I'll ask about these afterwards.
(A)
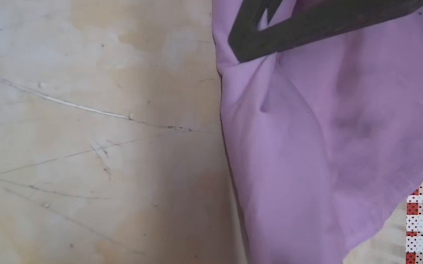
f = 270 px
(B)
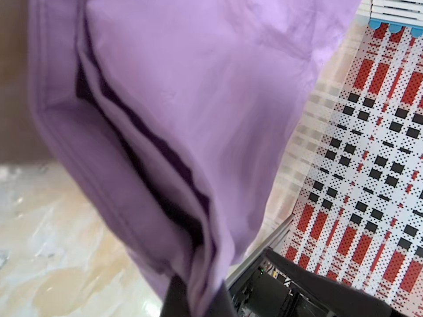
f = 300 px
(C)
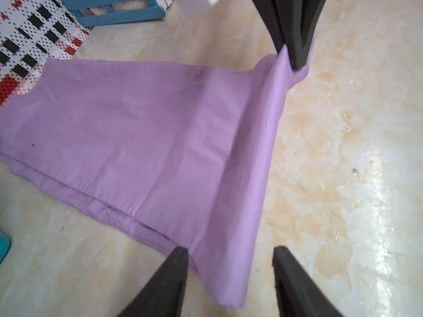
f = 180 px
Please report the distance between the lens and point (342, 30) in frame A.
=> 12.3 cm
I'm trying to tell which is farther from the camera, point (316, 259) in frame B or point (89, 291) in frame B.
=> point (316, 259) in frame B
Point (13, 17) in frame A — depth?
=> 10.6 cm
